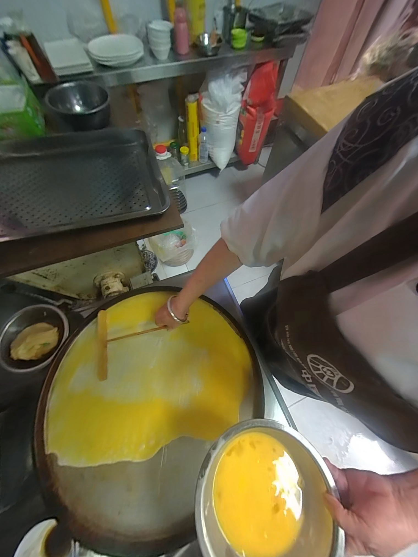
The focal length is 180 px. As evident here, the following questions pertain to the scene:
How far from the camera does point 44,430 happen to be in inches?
16.49

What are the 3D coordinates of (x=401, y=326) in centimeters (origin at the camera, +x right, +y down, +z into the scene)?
(16.4, 4.1, 15.3)

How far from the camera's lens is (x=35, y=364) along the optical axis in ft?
1.56

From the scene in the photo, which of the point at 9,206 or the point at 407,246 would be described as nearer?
the point at 407,246

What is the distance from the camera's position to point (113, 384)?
1.502 feet

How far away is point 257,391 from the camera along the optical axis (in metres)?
0.45

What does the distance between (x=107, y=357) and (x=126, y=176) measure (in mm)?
554

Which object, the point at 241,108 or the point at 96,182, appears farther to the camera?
the point at 241,108

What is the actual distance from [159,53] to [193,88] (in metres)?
0.41

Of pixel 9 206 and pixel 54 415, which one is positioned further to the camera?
pixel 9 206

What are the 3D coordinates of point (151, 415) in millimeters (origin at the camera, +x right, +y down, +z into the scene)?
(-142, 337, 443)

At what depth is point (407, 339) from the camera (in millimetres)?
153

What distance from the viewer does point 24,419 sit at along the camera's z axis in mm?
502

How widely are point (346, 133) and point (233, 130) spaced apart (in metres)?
1.85

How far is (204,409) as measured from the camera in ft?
1.49

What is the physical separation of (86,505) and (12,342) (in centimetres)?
41.8

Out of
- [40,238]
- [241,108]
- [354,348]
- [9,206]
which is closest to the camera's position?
[354,348]

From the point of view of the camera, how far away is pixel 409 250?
0.14 meters

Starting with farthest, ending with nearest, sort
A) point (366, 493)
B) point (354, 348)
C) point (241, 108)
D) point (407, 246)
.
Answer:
point (241, 108)
point (366, 493)
point (354, 348)
point (407, 246)

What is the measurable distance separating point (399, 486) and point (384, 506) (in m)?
0.04

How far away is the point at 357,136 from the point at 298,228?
0.09 metres

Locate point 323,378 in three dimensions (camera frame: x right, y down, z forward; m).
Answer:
(0.160, 0.140, 0.251)

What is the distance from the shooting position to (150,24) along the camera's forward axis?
806 millimetres
